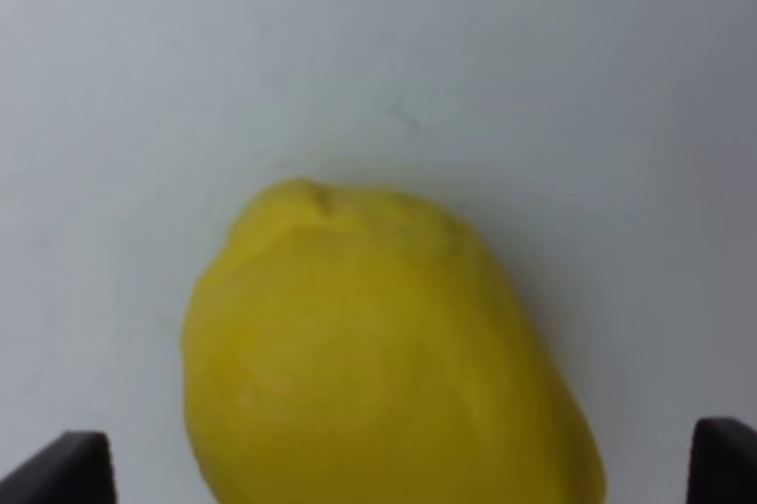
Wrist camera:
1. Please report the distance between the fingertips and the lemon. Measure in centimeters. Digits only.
1.2
